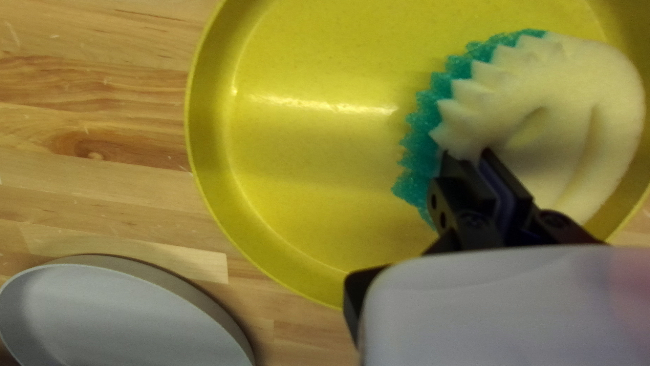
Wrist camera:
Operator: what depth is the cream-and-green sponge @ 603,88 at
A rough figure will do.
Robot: 145 mm
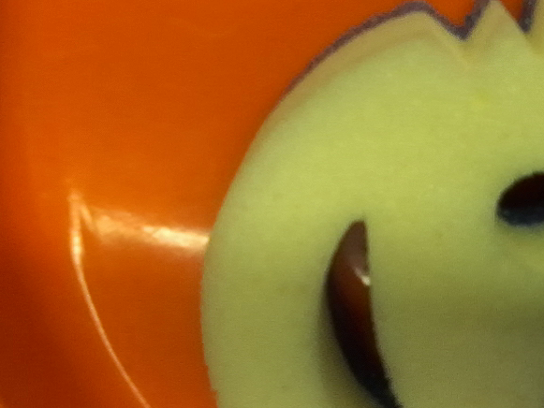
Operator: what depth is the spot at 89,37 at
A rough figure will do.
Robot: 187 mm
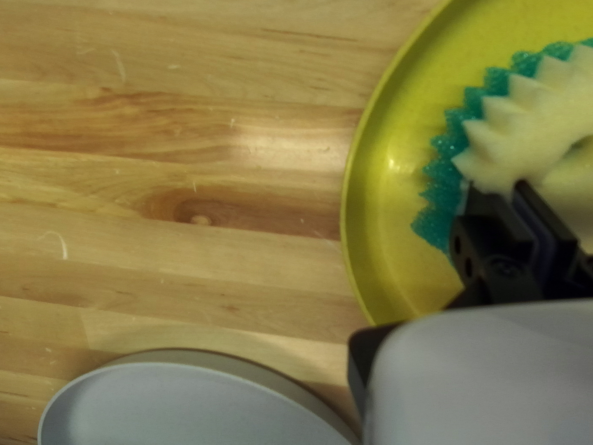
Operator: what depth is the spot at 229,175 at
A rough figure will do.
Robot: 222 mm
